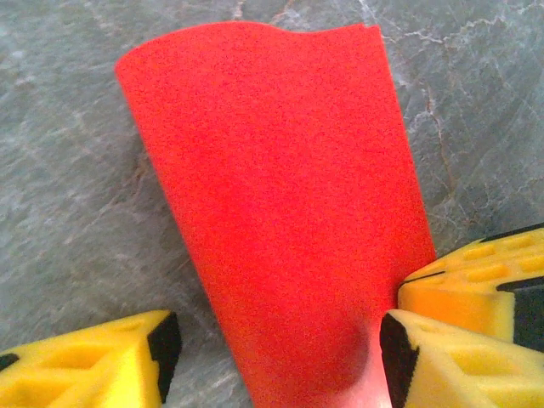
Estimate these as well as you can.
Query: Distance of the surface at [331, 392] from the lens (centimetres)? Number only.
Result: 10.6
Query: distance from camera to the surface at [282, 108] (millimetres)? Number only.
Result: 96
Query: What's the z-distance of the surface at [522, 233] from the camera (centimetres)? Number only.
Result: 11.8
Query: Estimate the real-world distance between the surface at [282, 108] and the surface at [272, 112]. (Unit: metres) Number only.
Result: 0.004
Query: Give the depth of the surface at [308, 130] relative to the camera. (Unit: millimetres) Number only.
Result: 100
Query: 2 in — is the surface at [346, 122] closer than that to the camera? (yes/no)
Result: no
